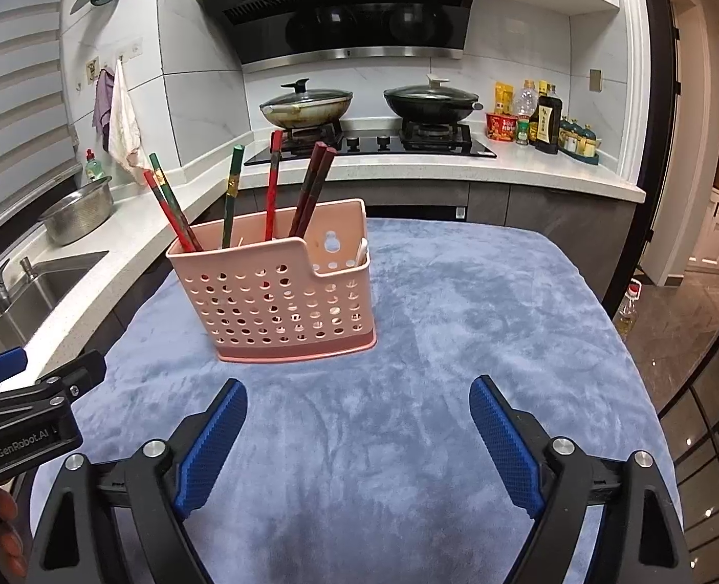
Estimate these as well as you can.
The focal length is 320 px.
How much farther from the camera is the surface at (173,157) than the surface at (372,544)? Report lengths in inches. Tell me briefly. Answer: Close to 23.1 inches.
Which one is more in the foreground, the surface at (240,57) or the surface at (271,98)? Tell me briefly. Answer: That would be the surface at (240,57).
What depth does the camera see the surface at (420,99) at? Report lengths in inches. Tell me briefly. Answer: 32.5 inches.
distance camera the surface at (495,152)
Report lengths in inches. Tell me briefly. Answer: Looks like 34.6 inches.
What is the depth value of the surface at (270,379)? Report lengths in inches. Tell me briefly. Answer: Roughly 12.1 inches from the viewpoint.
Please give distance of the surface at (173,157) from the surface at (270,379). Report lengths in inches. Tell me briefly. Answer: I'd say 31.9 inches.
